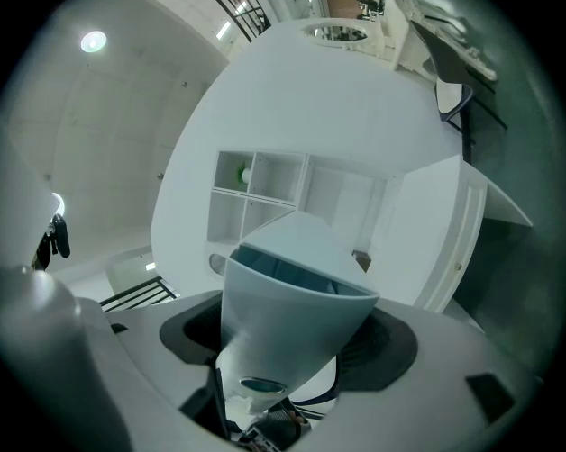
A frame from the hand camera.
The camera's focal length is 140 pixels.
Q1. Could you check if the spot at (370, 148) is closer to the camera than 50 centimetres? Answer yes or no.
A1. no

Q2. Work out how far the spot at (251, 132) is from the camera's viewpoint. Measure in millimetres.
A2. 970 millimetres

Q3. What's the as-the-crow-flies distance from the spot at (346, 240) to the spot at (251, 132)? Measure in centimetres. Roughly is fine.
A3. 111 centimetres

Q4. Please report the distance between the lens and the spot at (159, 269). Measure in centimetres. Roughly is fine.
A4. 188 centimetres

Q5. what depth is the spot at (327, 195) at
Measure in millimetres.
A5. 877 millimetres

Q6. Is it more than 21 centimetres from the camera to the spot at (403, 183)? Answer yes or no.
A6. yes

